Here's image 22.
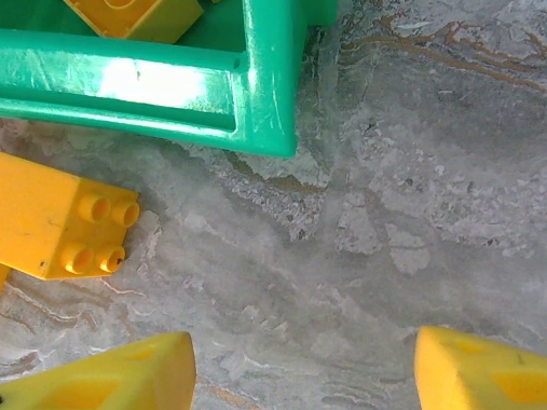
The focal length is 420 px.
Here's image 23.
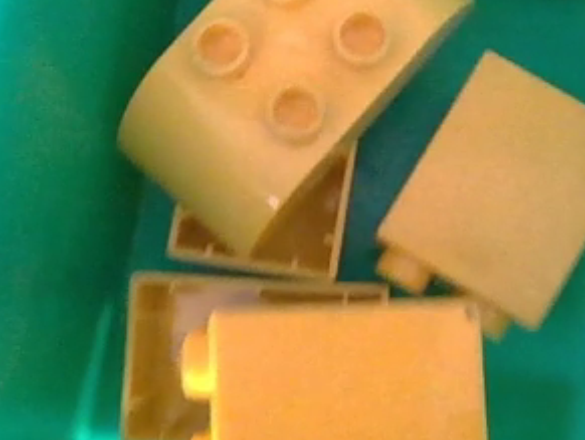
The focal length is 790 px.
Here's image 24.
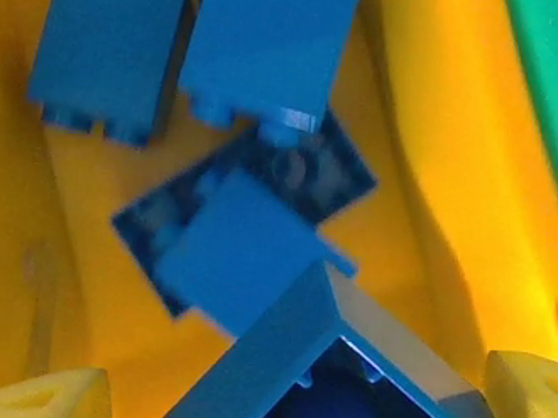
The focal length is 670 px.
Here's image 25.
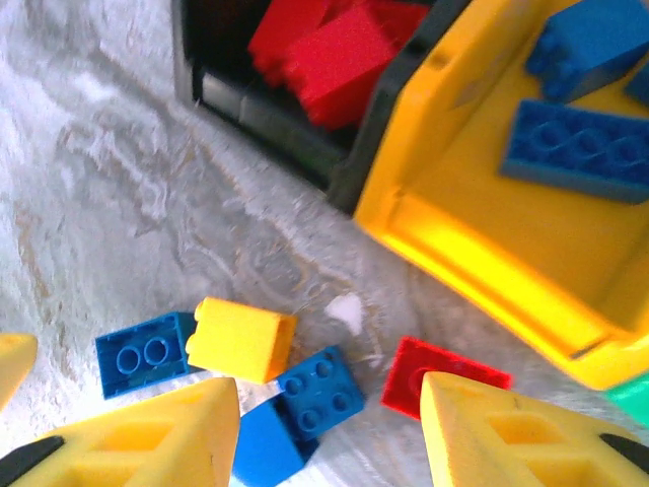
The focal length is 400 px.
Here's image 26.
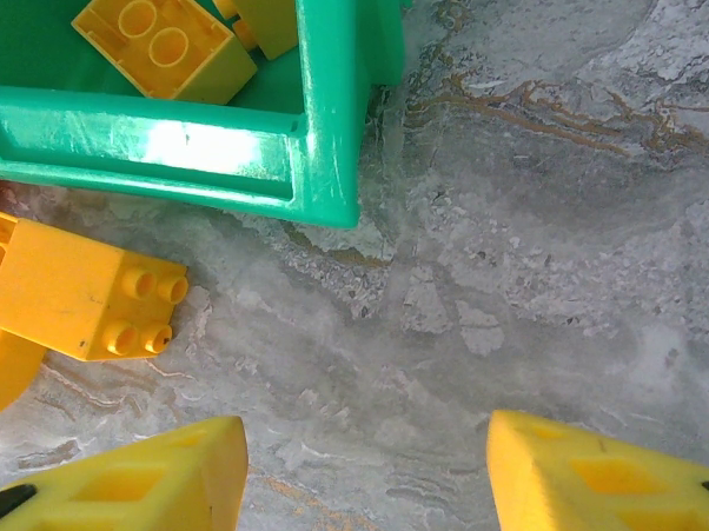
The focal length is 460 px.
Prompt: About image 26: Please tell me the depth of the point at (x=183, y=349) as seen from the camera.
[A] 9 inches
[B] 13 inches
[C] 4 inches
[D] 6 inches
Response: D

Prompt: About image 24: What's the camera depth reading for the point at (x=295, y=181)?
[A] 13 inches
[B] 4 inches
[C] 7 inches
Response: C

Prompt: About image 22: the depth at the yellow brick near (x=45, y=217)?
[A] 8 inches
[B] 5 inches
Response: B

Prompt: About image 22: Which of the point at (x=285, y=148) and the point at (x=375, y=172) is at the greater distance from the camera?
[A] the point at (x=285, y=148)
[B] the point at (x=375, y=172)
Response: B

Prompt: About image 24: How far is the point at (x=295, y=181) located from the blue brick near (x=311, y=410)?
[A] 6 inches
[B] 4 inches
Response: B

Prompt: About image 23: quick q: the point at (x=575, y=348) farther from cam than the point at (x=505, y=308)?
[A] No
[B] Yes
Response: B

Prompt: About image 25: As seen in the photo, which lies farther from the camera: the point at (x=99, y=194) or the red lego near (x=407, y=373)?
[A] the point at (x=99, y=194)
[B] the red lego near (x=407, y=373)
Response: A

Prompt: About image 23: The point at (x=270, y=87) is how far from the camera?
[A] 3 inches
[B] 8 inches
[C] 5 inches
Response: C

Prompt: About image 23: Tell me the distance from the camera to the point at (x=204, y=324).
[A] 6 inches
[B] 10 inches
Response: A

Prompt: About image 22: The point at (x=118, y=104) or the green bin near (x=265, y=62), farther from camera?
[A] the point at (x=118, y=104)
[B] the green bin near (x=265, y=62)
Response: A

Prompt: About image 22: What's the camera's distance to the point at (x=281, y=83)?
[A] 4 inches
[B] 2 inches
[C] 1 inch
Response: A

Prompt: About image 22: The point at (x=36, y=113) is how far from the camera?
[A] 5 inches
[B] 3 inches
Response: A

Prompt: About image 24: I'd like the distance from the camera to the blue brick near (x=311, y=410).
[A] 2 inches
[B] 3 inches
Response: B

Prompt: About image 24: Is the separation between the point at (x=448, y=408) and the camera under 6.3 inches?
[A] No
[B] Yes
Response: B

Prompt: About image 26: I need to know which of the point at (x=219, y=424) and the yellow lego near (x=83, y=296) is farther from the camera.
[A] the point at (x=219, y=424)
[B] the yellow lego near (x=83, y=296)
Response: B

